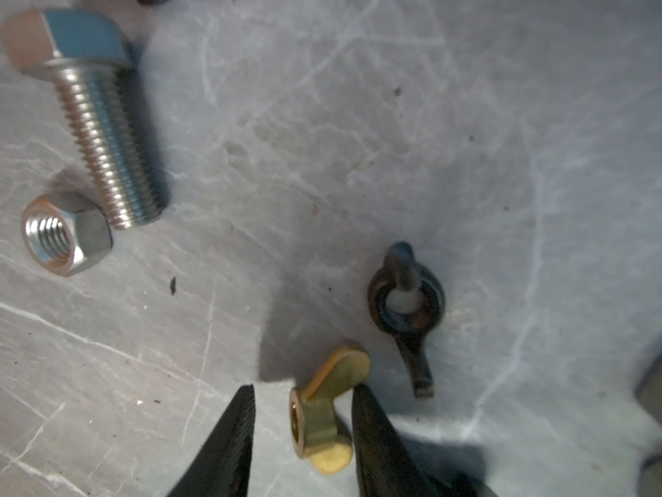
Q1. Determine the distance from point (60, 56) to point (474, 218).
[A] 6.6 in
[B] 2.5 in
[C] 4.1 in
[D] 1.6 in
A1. [C]

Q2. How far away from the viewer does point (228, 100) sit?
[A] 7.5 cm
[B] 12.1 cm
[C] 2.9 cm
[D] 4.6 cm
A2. [A]

